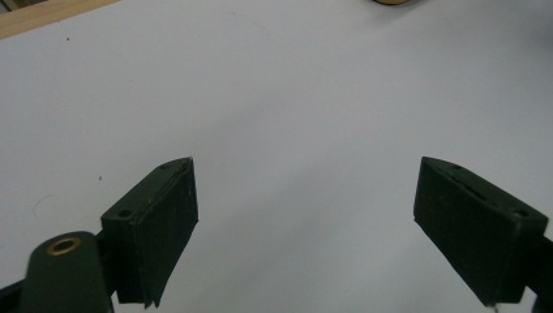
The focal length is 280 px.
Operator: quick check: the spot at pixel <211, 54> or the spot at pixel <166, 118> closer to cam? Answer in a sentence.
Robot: For the spot at pixel <211, 54> versus the spot at pixel <166, 118>, closer to the camera is the spot at pixel <166, 118>.
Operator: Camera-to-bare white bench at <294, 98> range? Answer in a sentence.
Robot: The depth of the bare white bench at <294, 98> is 0.234 m.
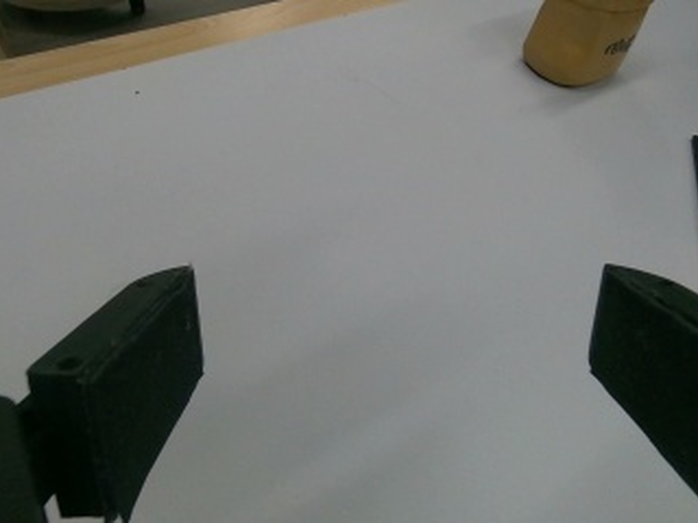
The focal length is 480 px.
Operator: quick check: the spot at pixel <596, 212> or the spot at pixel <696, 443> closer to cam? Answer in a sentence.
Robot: For the spot at pixel <596, 212> versus the spot at pixel <696, 443>, closer to the camera is the spot at pixel <696, 443>.
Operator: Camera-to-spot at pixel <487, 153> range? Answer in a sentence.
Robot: The depth of the spot at pixel <487, 153> is 0.323 m.
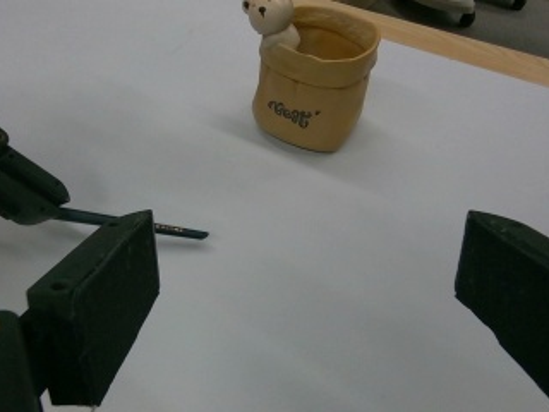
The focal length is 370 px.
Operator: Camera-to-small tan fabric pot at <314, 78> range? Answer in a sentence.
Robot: The depth of the small tan fabric pot at <314, 78> is 0.230 m.
